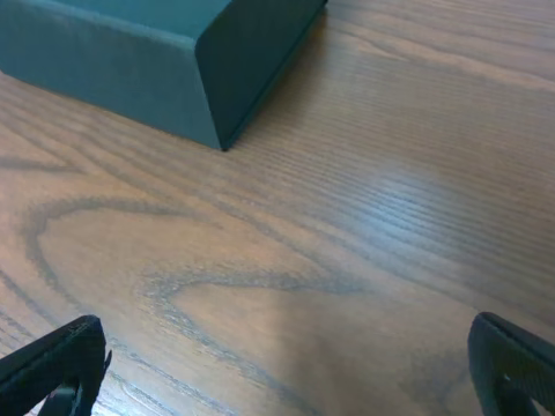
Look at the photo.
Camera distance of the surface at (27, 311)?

Close to 19.8 centimeters.

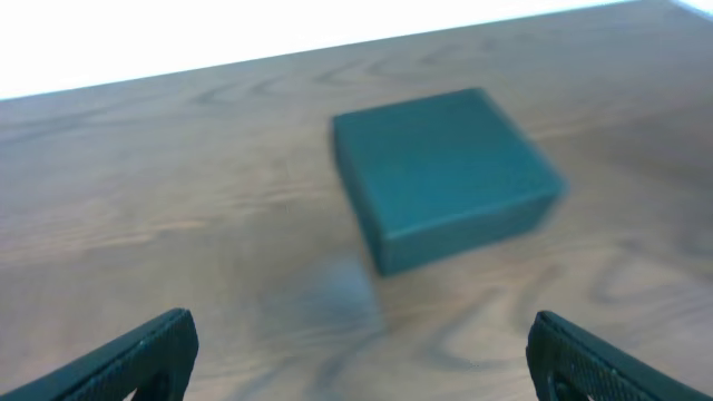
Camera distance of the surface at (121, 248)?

Close to 40.7 centimeters.

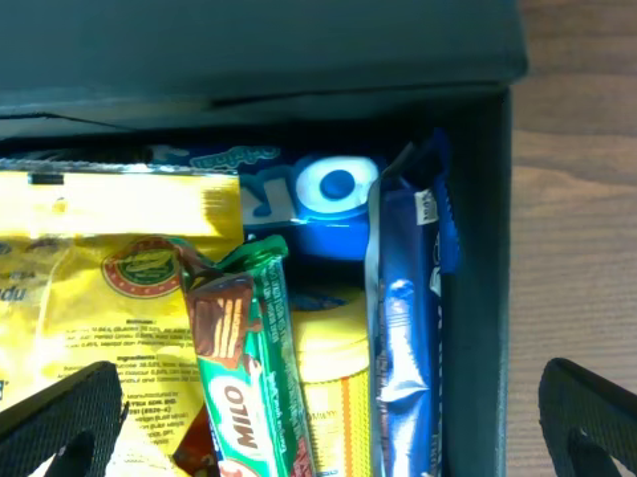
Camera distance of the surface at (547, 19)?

Close to 17.4 centimeters.

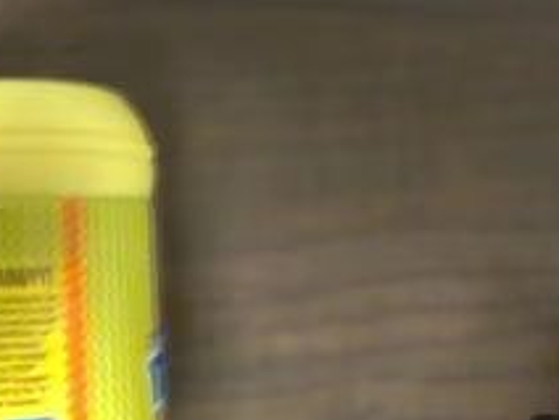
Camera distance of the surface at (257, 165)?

Close to 19.6 centimeters.

